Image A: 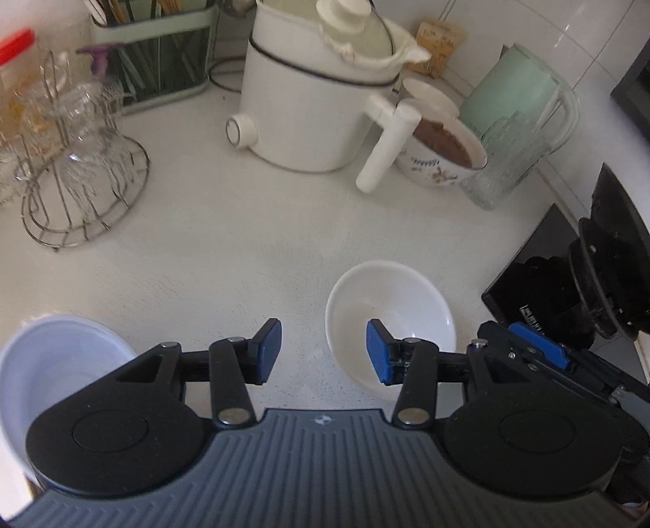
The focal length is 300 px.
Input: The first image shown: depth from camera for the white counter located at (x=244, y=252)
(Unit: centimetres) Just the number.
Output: 27.2
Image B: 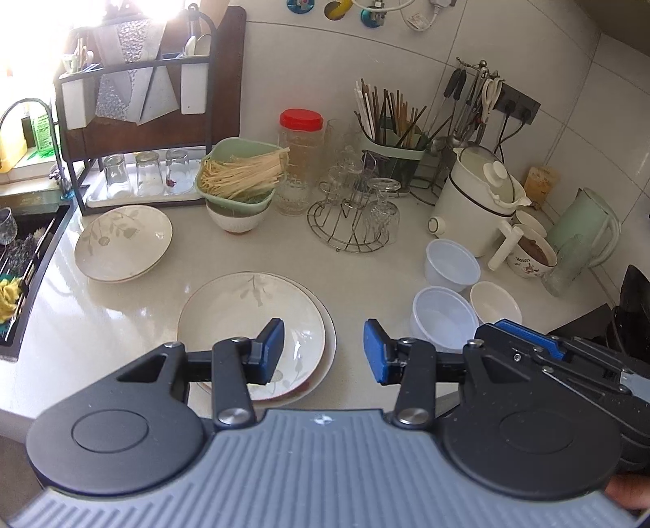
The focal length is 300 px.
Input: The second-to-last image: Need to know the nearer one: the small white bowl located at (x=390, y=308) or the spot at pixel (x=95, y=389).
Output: spot at pixel (x=95, y=389)
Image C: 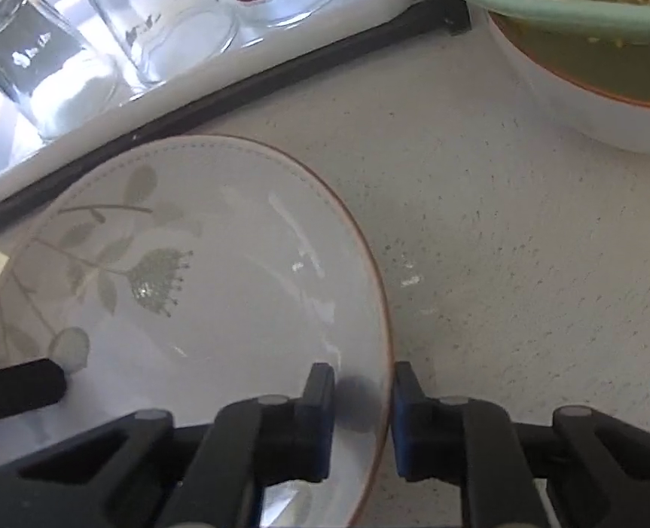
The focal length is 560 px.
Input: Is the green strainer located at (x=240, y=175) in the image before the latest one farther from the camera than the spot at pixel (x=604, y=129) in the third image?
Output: Yes
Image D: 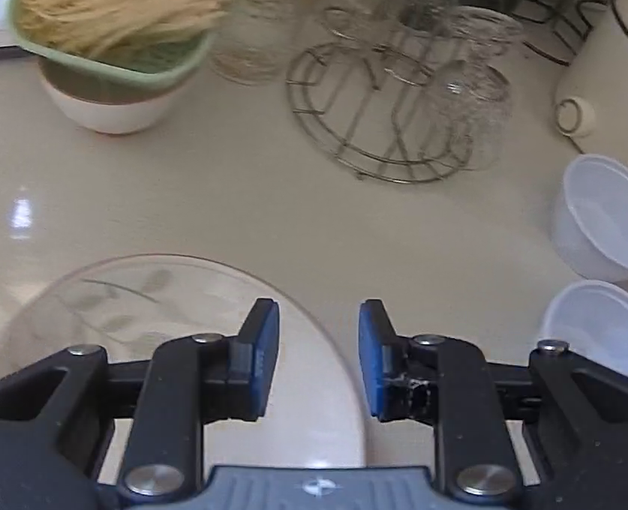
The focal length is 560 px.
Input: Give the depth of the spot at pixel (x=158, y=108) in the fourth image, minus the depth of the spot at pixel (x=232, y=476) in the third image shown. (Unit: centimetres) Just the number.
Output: 26.8
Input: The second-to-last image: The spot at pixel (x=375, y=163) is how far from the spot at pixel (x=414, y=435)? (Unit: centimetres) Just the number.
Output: 14.1
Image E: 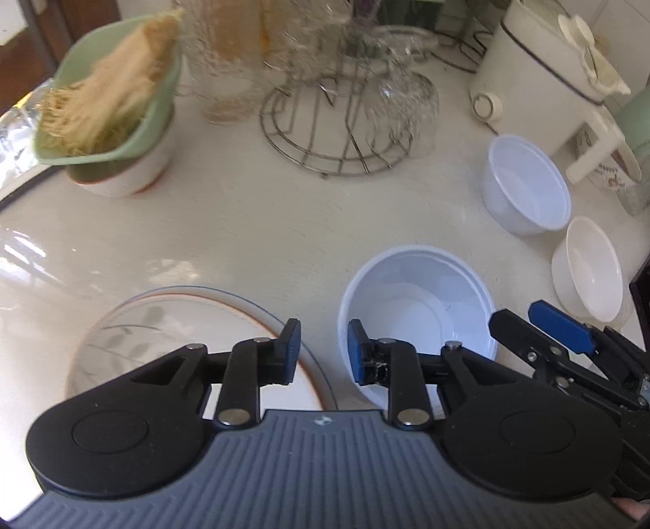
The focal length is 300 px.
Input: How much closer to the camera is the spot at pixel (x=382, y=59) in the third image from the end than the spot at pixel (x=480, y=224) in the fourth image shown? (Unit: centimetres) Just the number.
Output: 18.5
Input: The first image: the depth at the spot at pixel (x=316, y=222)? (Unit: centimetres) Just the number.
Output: 31.4
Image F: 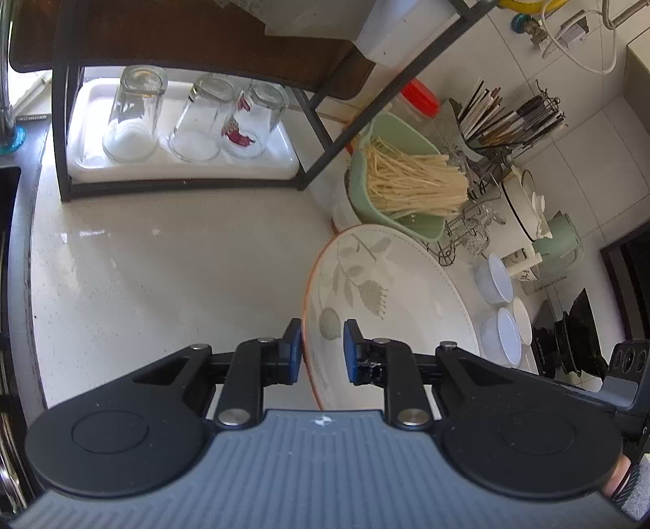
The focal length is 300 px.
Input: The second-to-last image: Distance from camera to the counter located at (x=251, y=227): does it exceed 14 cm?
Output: Yes
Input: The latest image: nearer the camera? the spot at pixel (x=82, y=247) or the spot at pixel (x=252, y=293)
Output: spot at pixel (x=82, y=247)
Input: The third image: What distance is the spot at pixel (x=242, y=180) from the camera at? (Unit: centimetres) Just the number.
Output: 18.3
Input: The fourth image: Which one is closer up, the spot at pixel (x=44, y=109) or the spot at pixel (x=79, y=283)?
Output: spot at pixel (x=79, y=283)
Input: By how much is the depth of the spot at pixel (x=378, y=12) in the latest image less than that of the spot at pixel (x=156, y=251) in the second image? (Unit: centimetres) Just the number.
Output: 25.6
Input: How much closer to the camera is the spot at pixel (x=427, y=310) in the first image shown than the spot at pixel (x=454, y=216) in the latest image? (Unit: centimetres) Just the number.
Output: 8.8
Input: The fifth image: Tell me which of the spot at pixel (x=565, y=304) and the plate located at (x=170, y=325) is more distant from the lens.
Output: spot at pixel (x=565, y=304)
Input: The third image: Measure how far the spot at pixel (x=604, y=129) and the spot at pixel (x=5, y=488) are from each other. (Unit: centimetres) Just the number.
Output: 17.0
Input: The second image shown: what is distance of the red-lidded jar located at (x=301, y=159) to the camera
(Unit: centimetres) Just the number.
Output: 55.1
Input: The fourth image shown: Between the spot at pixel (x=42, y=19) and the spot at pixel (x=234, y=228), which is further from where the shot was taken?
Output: spot at pixel (x=234, y=228)
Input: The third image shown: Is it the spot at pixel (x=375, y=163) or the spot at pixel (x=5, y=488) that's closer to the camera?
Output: spot at pixel (x=5, y=488)
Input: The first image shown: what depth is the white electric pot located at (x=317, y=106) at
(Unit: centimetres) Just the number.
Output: 26.2
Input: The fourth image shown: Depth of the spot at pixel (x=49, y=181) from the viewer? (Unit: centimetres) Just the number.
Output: 34.7
